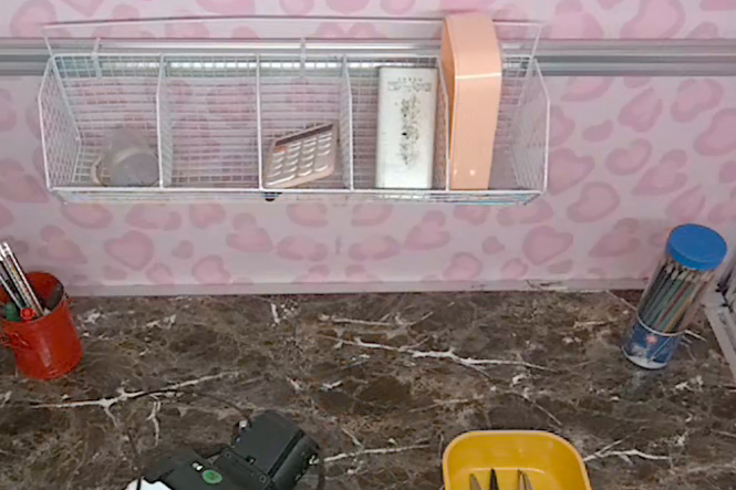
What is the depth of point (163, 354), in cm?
116.2
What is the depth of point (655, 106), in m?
1.053
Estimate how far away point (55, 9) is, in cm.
95.2
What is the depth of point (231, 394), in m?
1.115
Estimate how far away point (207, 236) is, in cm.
120.6
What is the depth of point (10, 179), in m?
1.126
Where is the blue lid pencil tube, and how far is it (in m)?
(674, 294), 1.038 m
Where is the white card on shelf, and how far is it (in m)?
(405, 124), 0.944 m
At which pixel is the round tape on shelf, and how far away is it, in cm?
(123, 166), 95.2 cm
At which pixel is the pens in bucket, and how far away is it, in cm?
(22, 302), 110.2 cm
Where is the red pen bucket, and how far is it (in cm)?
(49, 346), 115.2 cm
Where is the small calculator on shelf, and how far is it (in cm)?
(307, 155), 95.7 cm
